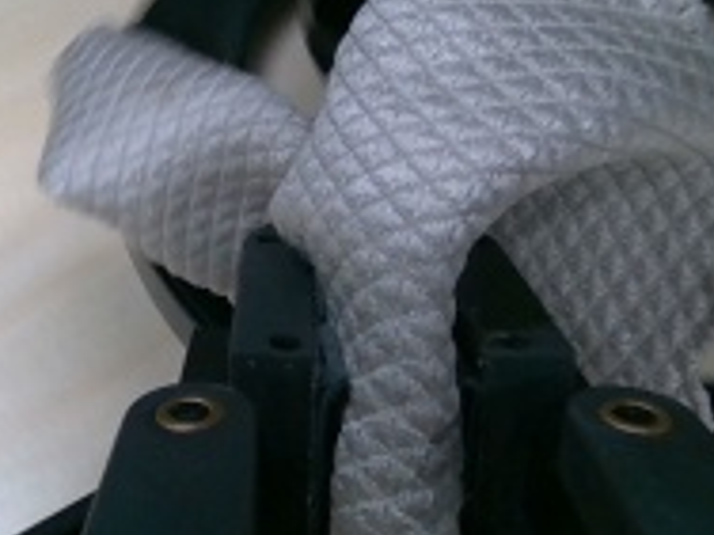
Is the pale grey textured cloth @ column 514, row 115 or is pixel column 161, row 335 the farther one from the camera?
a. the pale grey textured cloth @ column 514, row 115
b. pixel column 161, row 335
b. pixel column 161, row 335
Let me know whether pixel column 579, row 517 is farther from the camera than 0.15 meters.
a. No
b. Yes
a. No
